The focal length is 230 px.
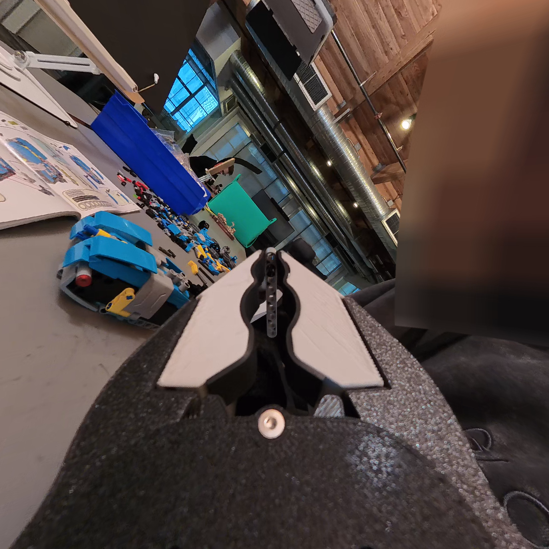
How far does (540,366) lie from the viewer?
20.7 cm

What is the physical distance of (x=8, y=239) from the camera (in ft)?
0.531

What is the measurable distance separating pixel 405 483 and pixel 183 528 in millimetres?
40

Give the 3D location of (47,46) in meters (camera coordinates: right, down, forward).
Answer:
(-3.341, -3.366, 3.396)

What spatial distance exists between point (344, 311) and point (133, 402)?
0.072 meters

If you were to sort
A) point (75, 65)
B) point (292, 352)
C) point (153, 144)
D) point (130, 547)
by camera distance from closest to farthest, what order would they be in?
point (130, 547)
point (292, 352)
point (75, 65)
point (153, 144)

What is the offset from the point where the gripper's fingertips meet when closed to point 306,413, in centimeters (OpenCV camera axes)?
(3.9, 18.3, 12.7)

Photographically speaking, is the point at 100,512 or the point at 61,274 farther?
the point at 61,274

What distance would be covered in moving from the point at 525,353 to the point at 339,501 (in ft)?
0.963

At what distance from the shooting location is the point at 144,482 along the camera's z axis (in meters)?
0.043

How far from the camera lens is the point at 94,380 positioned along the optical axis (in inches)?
5.65

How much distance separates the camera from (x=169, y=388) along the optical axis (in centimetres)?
6.3

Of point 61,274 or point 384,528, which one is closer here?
point 384,528

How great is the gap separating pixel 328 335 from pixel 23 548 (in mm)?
77

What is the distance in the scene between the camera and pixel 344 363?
69 mm

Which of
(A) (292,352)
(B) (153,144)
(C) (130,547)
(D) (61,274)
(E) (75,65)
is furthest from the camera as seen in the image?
(B) (153,144)

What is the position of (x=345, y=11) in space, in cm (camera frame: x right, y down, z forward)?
(89.2, -328.3, 287.9)

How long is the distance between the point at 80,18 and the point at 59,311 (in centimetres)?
42.8

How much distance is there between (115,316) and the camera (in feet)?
0.633

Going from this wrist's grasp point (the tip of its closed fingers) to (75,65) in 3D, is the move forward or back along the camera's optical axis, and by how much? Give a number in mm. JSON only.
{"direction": "forward", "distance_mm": 253}

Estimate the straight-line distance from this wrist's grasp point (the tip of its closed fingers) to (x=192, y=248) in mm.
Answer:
426

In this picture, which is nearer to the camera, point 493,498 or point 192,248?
point 493,498

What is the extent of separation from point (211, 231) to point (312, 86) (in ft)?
11.268

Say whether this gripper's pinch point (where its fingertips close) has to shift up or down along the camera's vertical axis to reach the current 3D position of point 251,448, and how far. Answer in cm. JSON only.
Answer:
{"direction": "down", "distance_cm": 5.0}

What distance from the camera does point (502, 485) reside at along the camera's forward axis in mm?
152

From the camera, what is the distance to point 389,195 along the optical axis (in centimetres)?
454.7

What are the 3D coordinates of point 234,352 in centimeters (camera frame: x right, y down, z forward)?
(-1.3, 2.4, 7.2)
